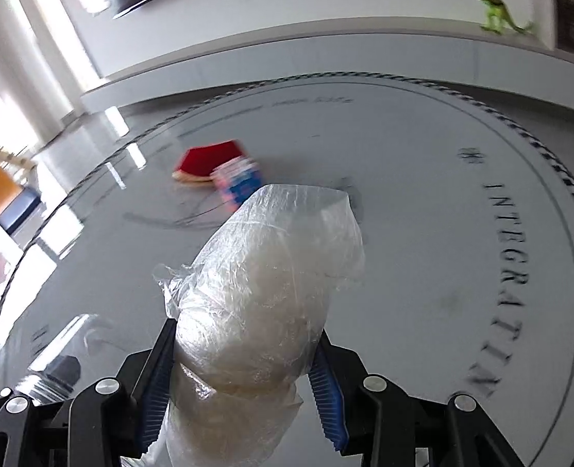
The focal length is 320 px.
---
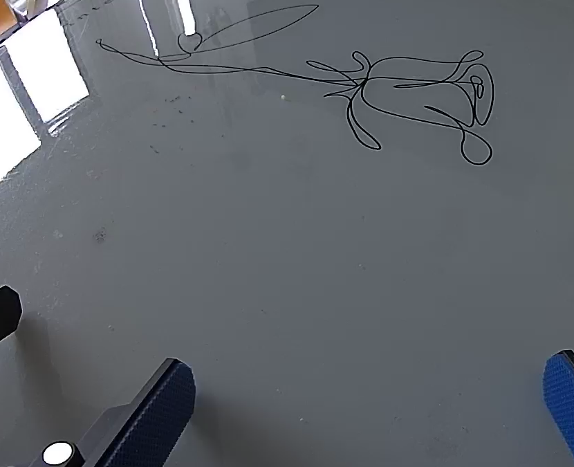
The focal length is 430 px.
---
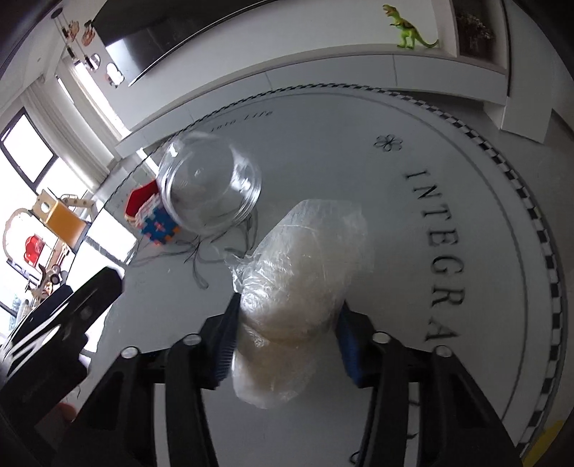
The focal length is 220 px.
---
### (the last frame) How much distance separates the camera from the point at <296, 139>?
Approximately 0.248 metres.

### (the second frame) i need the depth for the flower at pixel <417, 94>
0.178 metres from the camera.

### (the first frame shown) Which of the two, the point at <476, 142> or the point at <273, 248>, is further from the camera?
I'd go with the point at <476, 142>.

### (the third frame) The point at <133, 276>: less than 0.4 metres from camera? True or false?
True.

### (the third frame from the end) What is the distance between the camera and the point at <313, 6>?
I'd say 1.197 metres.

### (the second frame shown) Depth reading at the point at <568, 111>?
I'd say 0.160 metres.

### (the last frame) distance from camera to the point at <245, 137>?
0.298 metres, roughly.

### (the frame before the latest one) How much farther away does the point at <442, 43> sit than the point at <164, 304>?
I'd say 0.072 metres.

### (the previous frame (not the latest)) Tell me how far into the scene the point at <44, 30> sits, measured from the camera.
It's roughly 0.350 metres from the lens.

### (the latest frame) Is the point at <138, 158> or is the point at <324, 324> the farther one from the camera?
It would be the point at <138, 158>.

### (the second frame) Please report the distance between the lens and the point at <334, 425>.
Maybe 0.102 metres.

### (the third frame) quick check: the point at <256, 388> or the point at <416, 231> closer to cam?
The point at <256, 388>, I think.

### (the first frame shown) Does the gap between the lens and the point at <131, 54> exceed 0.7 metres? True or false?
True.

